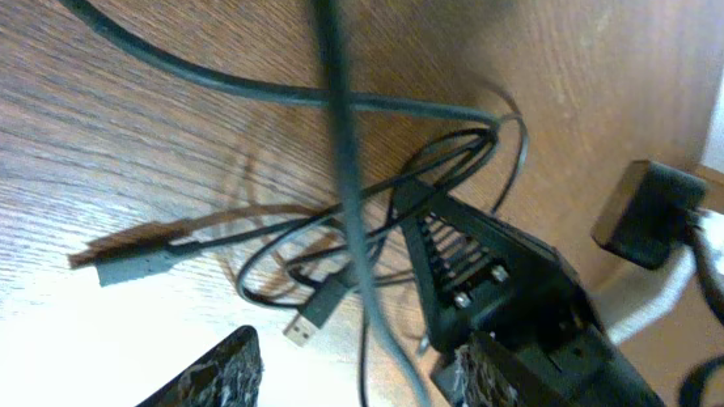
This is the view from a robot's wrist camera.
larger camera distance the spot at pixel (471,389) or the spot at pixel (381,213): spot at pixel (381,213)
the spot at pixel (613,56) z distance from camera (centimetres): 31.3
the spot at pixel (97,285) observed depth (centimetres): 15.3
